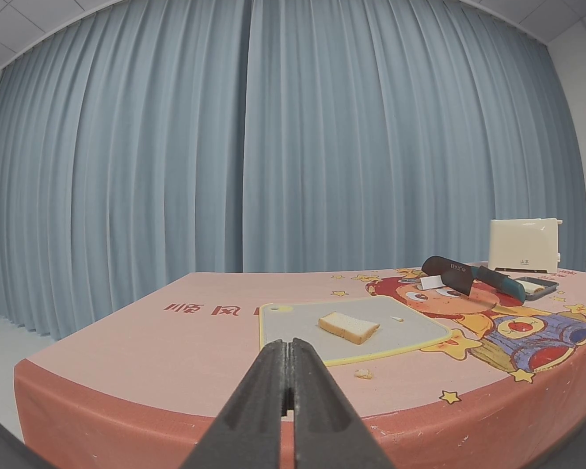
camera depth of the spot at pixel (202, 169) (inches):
45.9
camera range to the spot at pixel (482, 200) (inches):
48.4
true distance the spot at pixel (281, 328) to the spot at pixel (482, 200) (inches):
61.7
